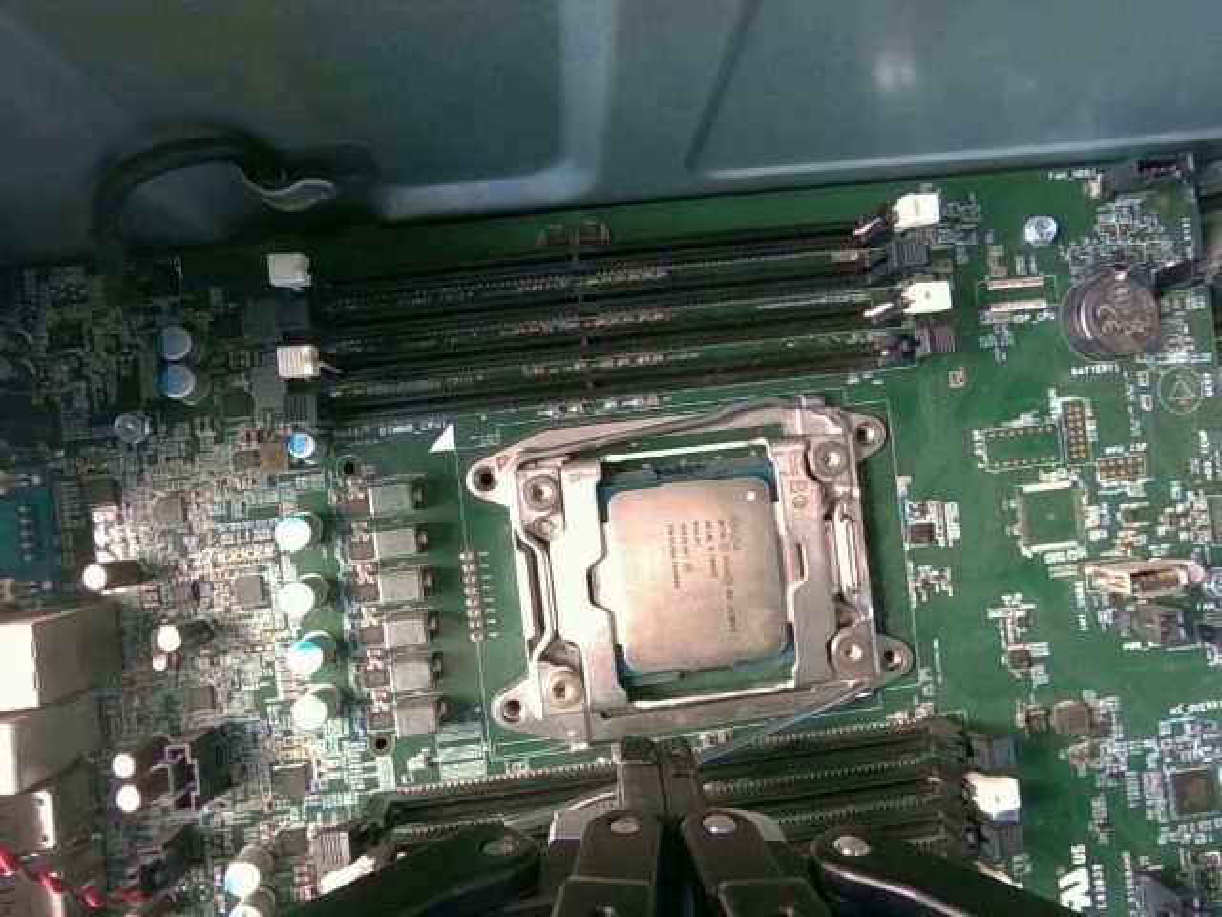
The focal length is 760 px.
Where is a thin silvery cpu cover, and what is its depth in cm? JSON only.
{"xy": [587, 635], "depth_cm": 17.6}
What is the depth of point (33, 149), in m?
0.133
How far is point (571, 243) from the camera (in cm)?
18.4
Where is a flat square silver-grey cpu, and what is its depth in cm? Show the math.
Pixel: (692, 566)
Opposite edges: (592, 582), (781, 569)
Size in the image = sqrt((781 - 592)^2 + (582 - 569)^2) = 189 px
True size ≈ 4.4 cm
Distance from the camera = focal length * true size / size in the image = 760 * 4.4 / 189 = 17.7 cm
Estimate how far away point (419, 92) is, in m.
0.135
